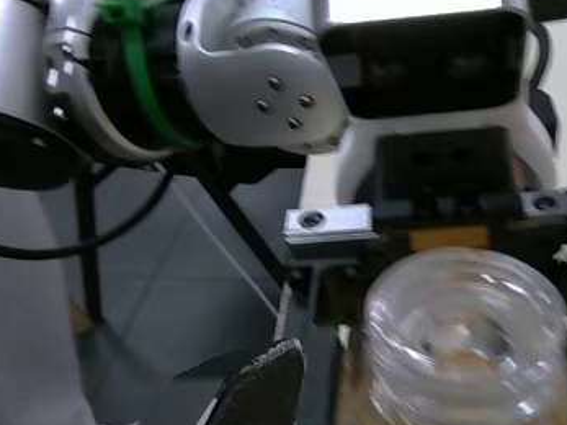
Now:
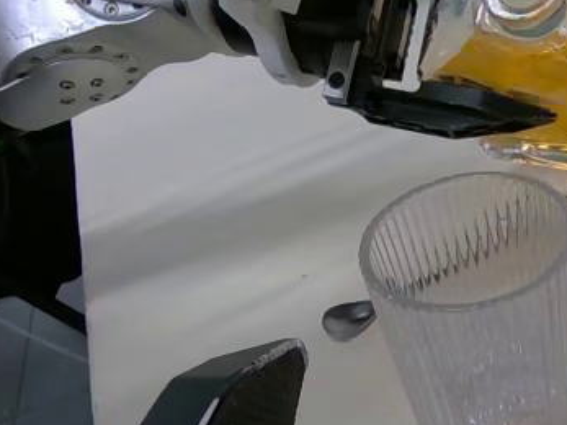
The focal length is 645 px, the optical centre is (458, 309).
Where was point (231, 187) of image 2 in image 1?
hidden
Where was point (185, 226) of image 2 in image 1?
hidden
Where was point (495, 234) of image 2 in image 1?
out of view
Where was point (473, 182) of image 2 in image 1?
out of view
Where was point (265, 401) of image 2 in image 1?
on the gripper
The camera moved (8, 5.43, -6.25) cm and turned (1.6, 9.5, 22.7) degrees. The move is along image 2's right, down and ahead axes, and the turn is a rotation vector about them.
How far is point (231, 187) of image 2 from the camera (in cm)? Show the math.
Same point in image 1: hidden, so can't triangulate
Depth ~ 42.2 cm
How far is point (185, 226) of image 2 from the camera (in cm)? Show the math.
Same point in image 1: hidden, so can't triangulate
Depth ~ 39.7 cm
